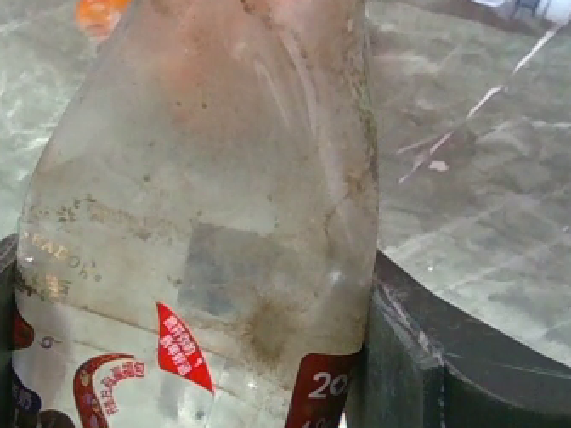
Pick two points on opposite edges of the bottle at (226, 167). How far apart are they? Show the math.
Actual span ≈ 5.3 cm
Opposite edges: (46, 146), (376, 185)
Span in the image = √((376 − 46)² + (185 − 146)²) = 332 px
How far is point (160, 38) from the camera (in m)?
0.109
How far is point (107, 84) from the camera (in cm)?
11.5
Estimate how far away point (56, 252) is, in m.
0.114
